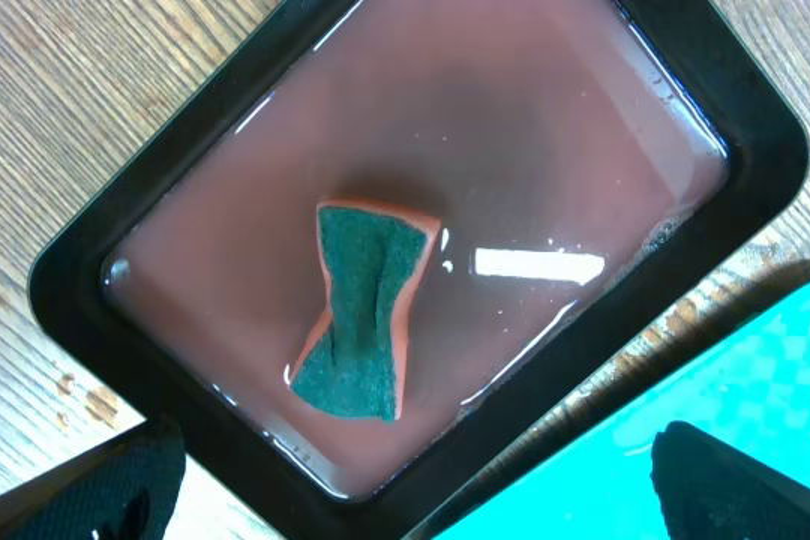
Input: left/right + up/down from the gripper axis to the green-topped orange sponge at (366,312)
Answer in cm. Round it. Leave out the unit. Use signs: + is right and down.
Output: (-2, 3)
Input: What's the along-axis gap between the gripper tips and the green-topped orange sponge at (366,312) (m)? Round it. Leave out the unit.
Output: 0.11
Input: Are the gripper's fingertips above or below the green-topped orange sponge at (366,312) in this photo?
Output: below
